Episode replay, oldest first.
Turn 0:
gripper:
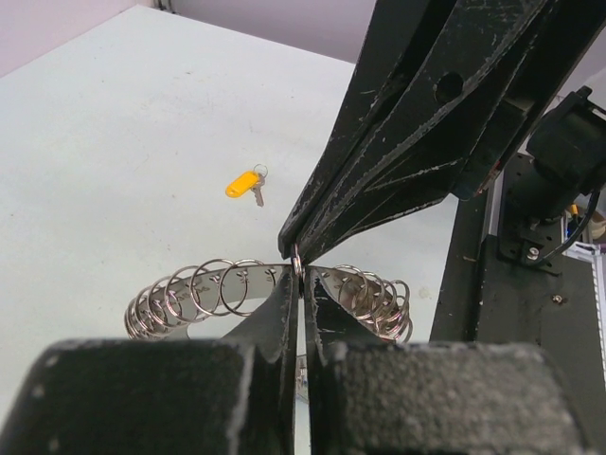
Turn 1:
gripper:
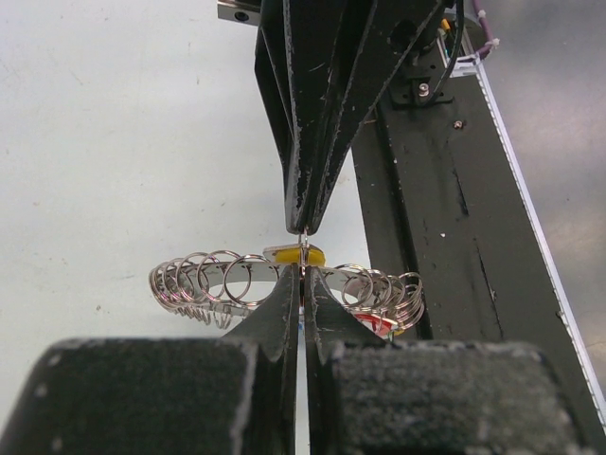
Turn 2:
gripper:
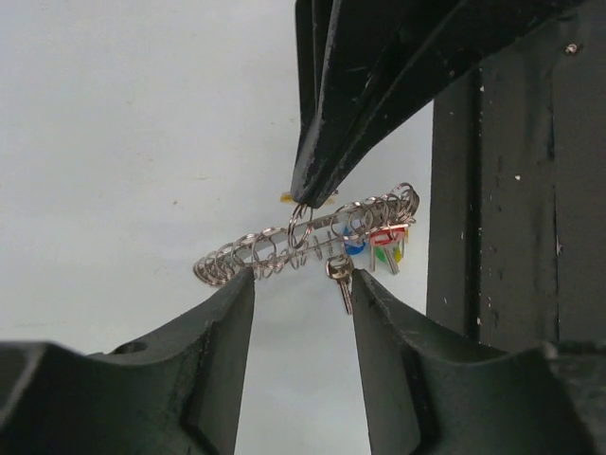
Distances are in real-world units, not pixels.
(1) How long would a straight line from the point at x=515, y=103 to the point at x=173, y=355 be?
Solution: 0.366 m
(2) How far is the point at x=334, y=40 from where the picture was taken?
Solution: 0.097 m
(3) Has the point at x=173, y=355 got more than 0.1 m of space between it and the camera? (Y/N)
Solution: N
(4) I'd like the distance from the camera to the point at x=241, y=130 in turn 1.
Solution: 0.402 m
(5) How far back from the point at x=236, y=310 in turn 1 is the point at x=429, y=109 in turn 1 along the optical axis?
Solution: 0.213 m
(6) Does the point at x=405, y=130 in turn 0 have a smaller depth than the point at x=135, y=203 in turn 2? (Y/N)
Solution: Y
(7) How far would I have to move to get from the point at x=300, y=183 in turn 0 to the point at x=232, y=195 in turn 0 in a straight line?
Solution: 0.087 m
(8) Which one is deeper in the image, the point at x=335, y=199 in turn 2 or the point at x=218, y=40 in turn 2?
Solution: the point at x=218, y=40 in turn 2
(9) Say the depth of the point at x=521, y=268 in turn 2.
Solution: 0.304 m
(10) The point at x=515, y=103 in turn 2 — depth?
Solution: 0.329 m
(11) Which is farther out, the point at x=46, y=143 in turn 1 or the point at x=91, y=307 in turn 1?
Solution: the point at x=46, y=143 in turn 1
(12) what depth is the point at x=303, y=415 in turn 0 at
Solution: 0.100 m
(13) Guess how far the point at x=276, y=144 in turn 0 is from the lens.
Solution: 0.516 m
